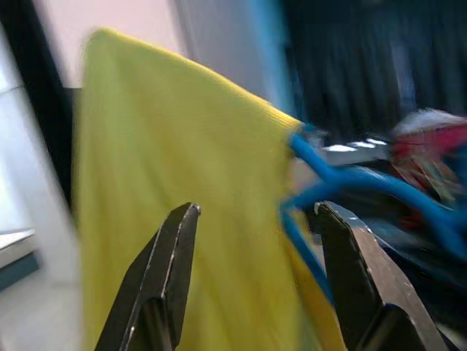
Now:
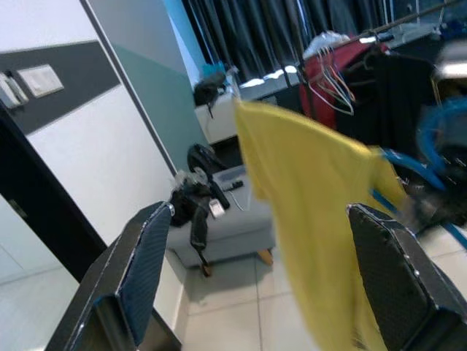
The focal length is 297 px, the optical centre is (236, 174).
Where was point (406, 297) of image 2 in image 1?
on the gripper
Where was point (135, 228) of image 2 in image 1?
on the gripper
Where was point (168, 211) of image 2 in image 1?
on the gripper
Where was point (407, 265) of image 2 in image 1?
on the gripper
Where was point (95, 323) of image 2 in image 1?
on the gripper
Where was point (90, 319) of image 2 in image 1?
on the gripper
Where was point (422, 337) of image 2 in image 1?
on the gripper
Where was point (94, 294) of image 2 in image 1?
on the gripper
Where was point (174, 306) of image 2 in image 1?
out of view
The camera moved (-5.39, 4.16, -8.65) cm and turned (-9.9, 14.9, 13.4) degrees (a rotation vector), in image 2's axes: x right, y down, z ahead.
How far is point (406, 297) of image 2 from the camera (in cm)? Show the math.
Match in image 1: it moves with the camera, so can't triangulate
Estimated depth ≈ 7.4 cm
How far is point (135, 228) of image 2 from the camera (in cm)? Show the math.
Match in image 1: it moves with the camera, so can't triangulate
Estimated depth ≈ 8.8 cm
